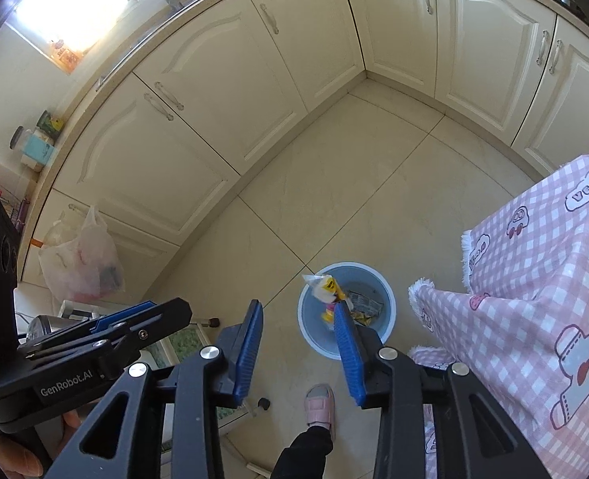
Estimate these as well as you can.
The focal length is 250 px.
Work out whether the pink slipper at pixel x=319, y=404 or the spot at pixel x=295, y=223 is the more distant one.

The spot at pixel x=295, y=223

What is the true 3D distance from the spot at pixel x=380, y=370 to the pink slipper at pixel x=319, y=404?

Approximately 835 mm

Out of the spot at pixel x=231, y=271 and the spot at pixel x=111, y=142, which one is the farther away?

The spot at pixel x=231, y=271

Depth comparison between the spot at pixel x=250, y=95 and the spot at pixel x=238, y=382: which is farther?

The spot at pixel x=250, y=95

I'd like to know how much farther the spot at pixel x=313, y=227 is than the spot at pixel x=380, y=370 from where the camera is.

Approximately 874 mm

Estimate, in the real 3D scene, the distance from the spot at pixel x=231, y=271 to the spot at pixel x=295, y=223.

Approximately 336 mm

